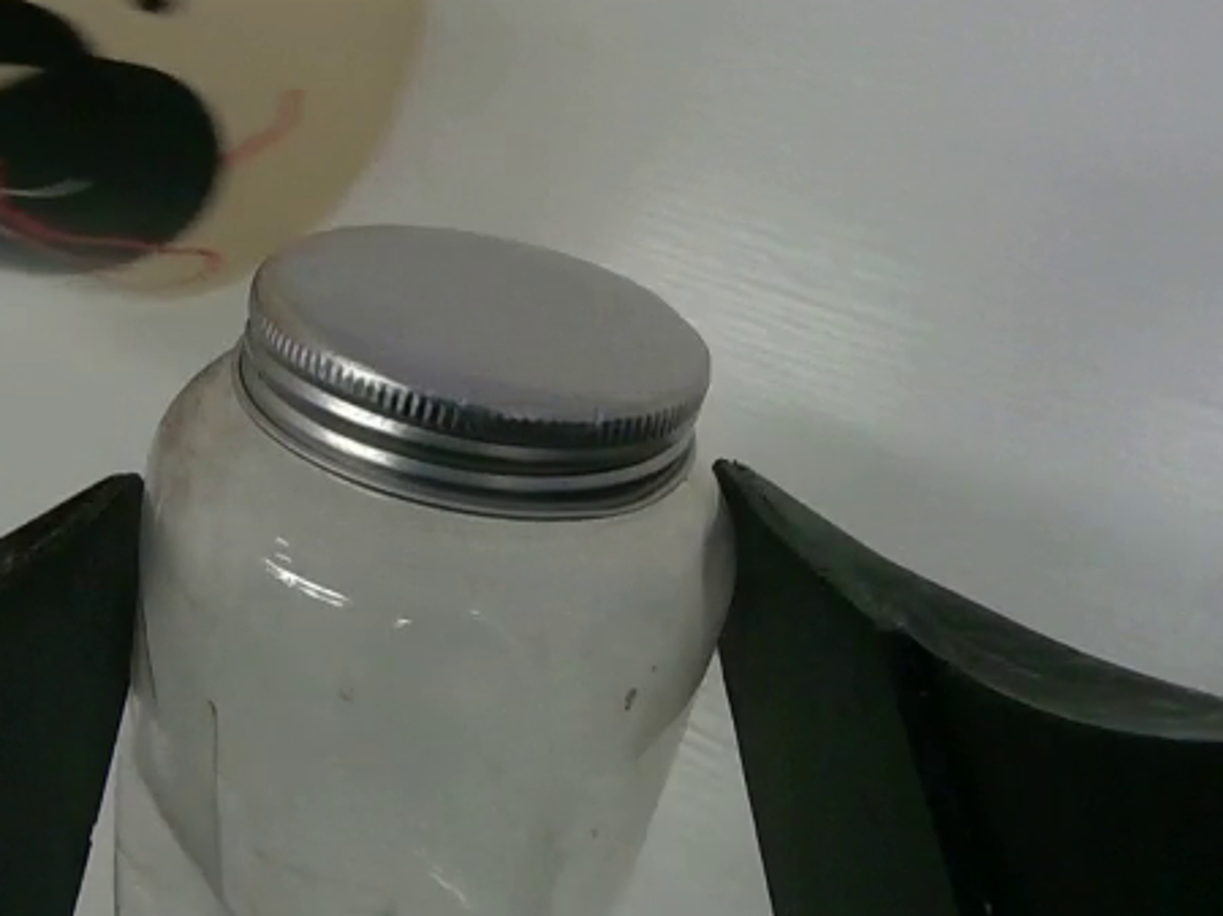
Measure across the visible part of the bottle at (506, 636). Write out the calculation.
Physical size ≈ 6.8 cm
Edges: (142, 602), (710, 656)
Size in the image = √((710 − 142)² + (656 − 602)²) = 571 px
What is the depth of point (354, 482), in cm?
11.5
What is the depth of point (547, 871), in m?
0.13
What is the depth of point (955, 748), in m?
0.07
